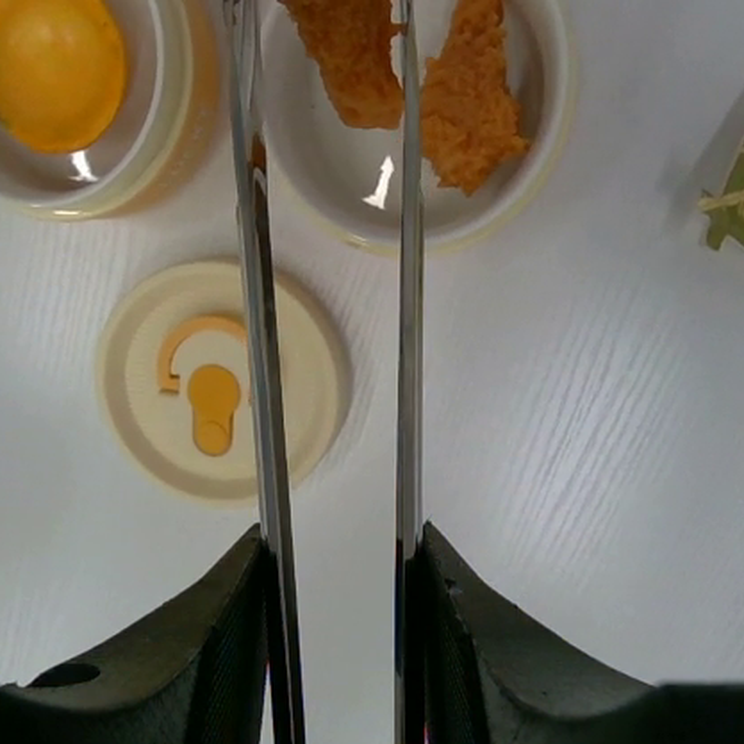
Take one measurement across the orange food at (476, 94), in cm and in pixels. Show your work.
Actual span ≈ 3.0 cm
Endpoints: (422, 105), (508, 89)
Span in pixels = √((508 - 422)² + (105 - 89)²) = 87 px
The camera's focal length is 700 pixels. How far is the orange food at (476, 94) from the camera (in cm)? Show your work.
Depth = focal length · actual span / span in pixels = 700 · 3.0 / 87 = 24.1 cm
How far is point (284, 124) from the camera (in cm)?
26.6
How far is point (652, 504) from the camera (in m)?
0.32
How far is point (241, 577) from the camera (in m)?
0.10
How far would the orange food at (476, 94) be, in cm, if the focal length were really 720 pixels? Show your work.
Depth = focal length · actual span / span in pixels = 720 · 3.0 / 87 = 24.8 cm
